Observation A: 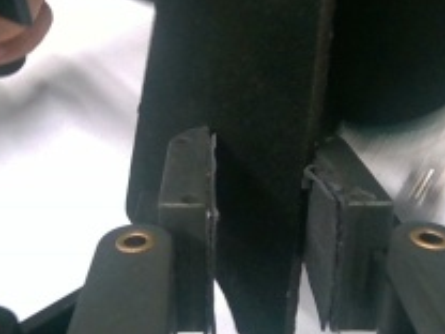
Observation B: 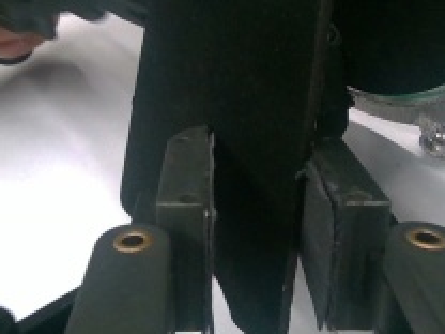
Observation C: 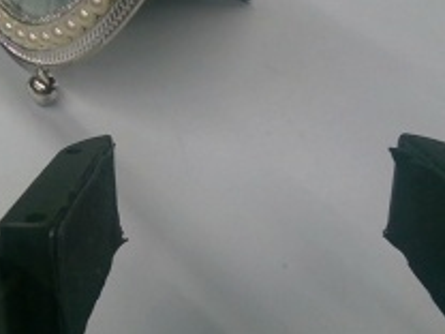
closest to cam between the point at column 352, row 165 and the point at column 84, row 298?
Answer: point at column 84, row 298
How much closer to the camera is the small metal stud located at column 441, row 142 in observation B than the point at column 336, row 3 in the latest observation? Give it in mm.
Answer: 98
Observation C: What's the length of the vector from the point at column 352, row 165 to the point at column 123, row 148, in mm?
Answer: 91
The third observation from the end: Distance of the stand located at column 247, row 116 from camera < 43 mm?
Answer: No.
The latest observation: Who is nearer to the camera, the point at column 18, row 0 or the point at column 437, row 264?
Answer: point at column 437, row 264
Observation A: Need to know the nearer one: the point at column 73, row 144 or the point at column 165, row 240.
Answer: point at column 165, row 240
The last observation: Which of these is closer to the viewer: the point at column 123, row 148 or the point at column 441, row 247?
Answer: point at column 441, row 247
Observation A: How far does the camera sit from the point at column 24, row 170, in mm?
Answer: 217
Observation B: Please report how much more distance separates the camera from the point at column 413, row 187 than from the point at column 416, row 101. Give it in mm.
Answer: 25
